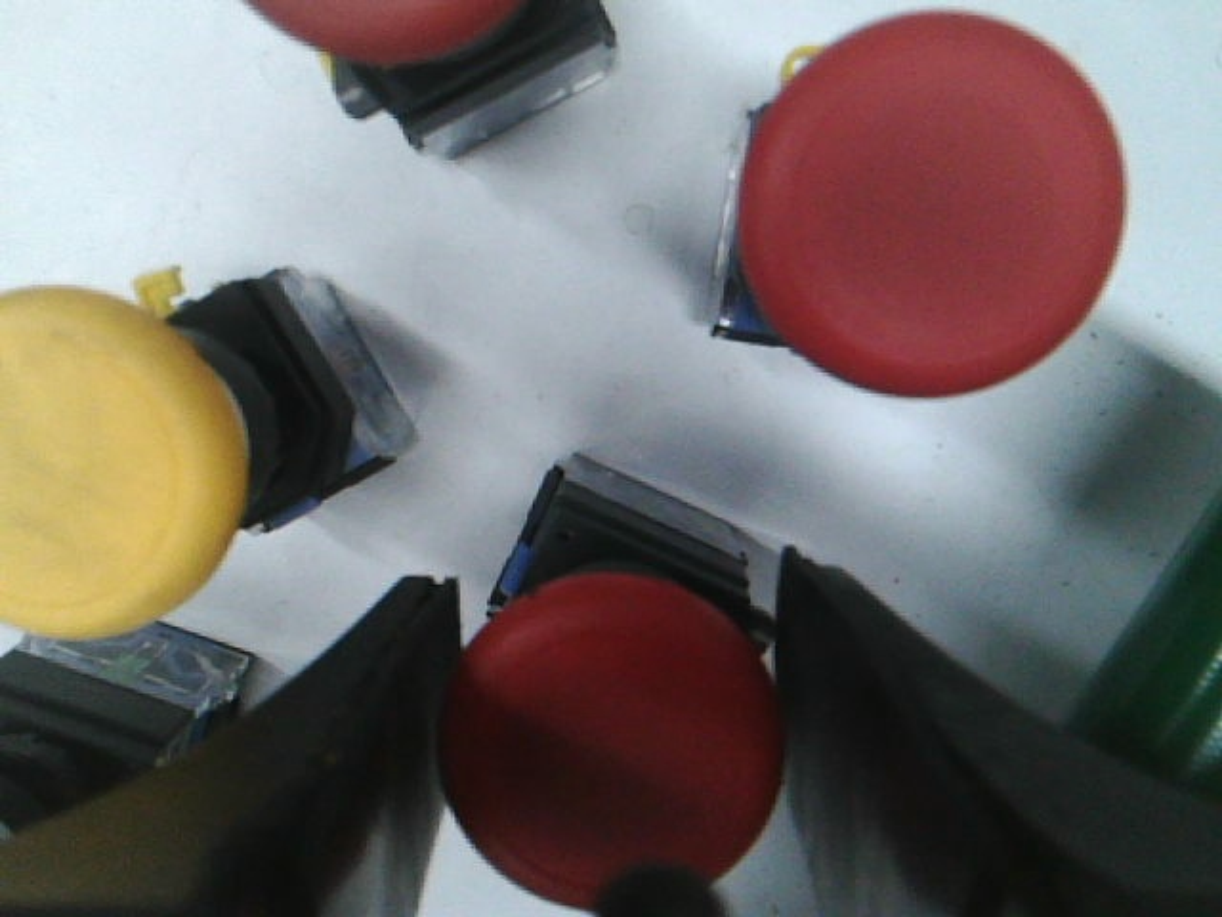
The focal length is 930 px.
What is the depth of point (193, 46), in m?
0.167
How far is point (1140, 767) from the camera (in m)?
0.110
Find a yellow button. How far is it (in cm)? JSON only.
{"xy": [121, 428], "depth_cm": 9.8}
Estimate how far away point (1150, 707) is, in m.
0.110
